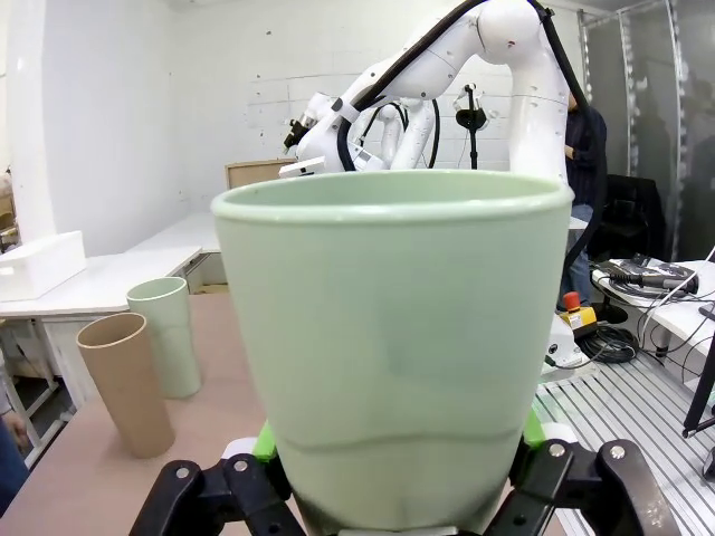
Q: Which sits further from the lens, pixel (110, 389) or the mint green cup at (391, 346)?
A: Pixel (110, 389).
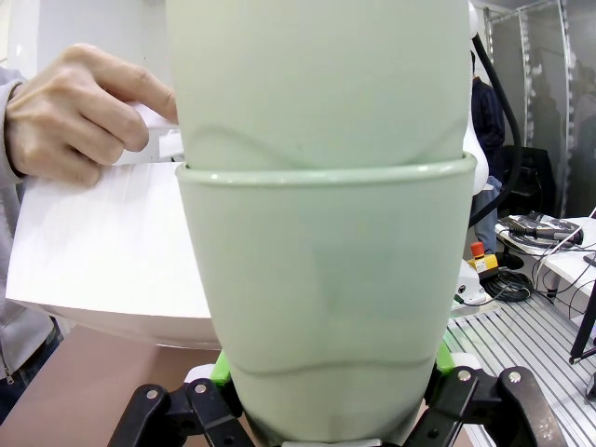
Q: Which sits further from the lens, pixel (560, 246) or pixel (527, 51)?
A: Pixel (527, 51).
